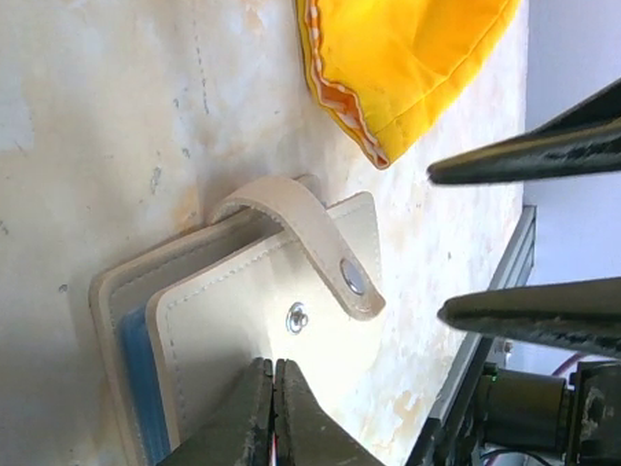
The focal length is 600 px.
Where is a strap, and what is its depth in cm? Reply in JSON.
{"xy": [276, 195], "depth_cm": 14.7}
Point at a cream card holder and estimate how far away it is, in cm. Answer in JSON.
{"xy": [260, 287], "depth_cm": 14.7}
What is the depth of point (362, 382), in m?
0.27
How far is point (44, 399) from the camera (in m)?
0.12
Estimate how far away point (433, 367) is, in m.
0.37
